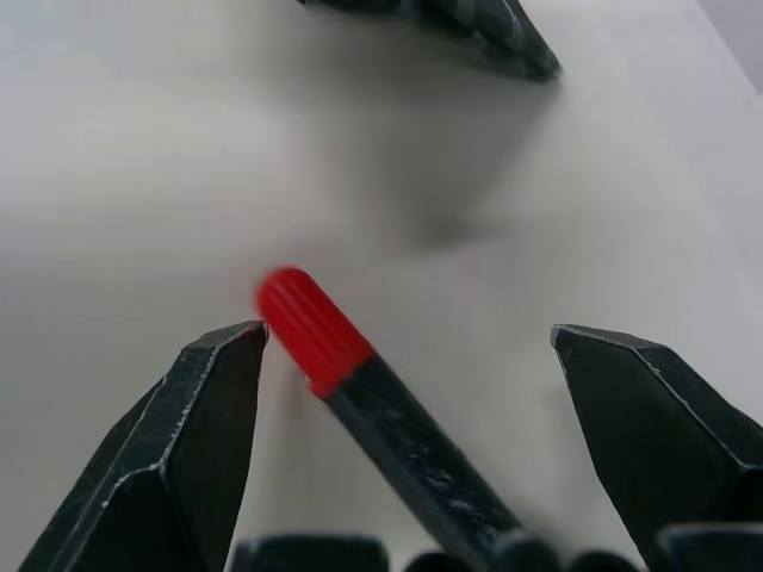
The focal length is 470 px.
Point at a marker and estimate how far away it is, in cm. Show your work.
Pixel: (425, 467)
Edges: (357, 441), (412, 396)
Size in pixels = sqrt((412 - 357)^2 + (441 - 396)^2) = 71 px
Real size: about 1.6 cm
Depth = focal length * real size / size in pixels = 470 * 1.6 / 71 = 10.6 cm
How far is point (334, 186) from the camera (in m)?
0.14
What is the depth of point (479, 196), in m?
0.16
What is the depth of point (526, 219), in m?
0.16
